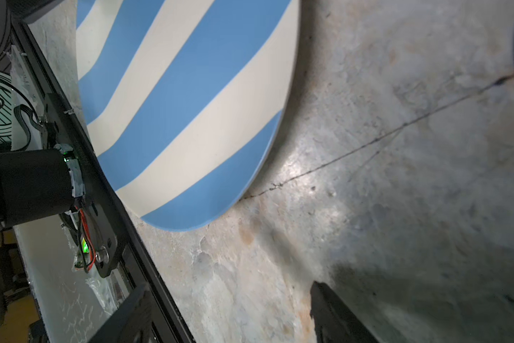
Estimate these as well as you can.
Query: Within 1.5 in, is the end effector aimed at the blue-and-cream striped plate seen at x=188, y=18? True or false?
Result: False.
